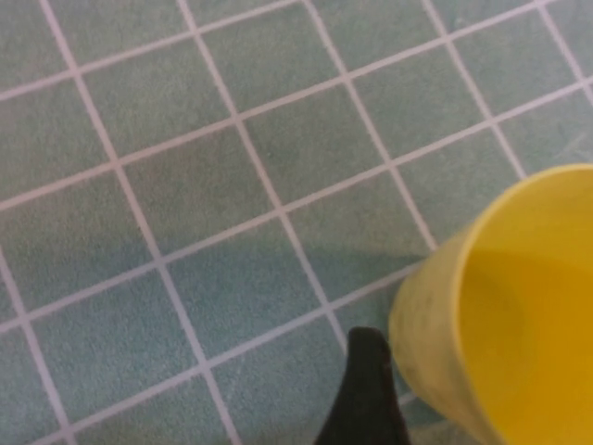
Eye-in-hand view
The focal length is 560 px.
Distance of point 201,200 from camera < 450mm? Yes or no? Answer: yes
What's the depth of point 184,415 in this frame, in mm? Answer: Depth: 200mm.
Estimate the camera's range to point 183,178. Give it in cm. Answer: 22.5cm from the camera.
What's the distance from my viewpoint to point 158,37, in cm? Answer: The depth is 23.9cm.
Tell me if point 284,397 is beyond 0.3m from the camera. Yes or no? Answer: no
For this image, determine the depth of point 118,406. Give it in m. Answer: About 0.199m.
